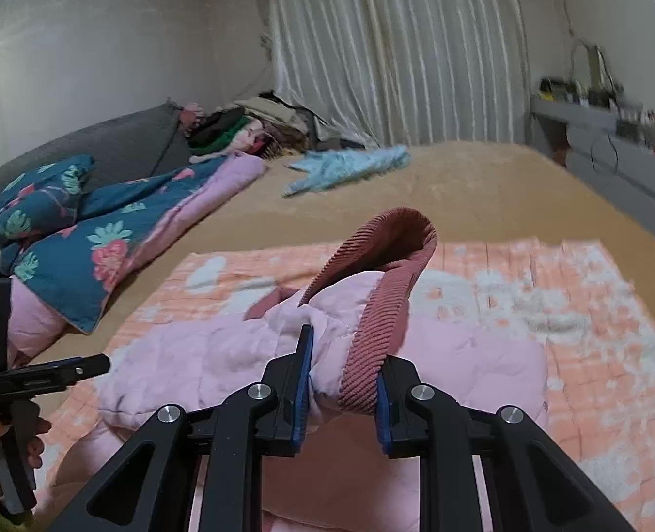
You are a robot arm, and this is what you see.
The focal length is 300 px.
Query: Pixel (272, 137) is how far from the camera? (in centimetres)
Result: 198cm
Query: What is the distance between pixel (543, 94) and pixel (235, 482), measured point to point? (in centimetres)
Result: 288cm
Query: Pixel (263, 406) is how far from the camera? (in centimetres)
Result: 7cm
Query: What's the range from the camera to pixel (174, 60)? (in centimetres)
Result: 183cm
